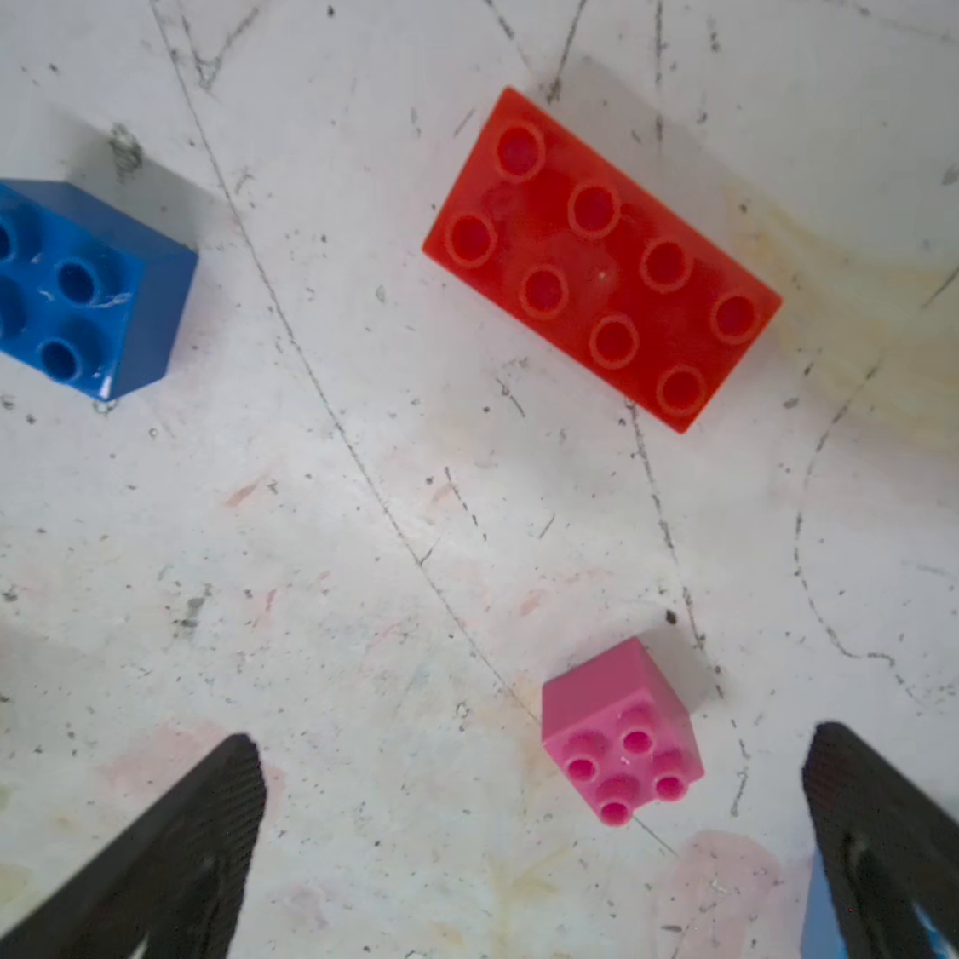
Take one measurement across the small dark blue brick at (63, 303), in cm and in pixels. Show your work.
Actual span ≈ 3.4 cm
Edges: (35, 366), (107, 206)
Span in the image = √((107 − 35)² + (366 − 206)²) = 175 px
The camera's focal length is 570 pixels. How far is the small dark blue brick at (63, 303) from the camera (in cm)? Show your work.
Distance = focal length × actual span ÷ span in the image = 570 × 3.4 ÷ 175 = 11.1 cm
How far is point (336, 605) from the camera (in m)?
0.160
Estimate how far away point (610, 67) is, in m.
0.116
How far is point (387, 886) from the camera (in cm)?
19.7
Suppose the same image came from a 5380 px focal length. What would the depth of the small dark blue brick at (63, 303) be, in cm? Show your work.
Distance = focal length × actual span ÷ span in the image = 5380 × 3.4 ÷ 175 = 104.5 cm
